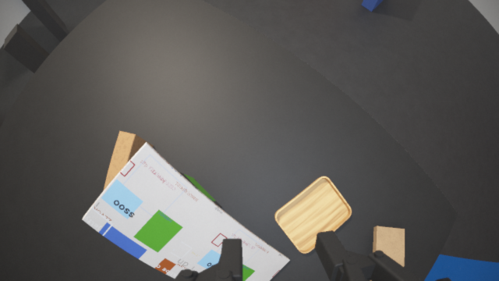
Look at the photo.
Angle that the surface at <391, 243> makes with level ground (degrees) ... 19°
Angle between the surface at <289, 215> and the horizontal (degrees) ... 0°
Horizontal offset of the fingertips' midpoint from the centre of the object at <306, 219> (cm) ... 6.7 cm
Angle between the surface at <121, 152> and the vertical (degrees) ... 90°
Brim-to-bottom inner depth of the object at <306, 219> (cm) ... 0.8 cm
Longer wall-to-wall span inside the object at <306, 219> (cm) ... 8.6 cm
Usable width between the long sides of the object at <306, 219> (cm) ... 6.6 cm
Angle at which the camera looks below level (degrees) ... 74°
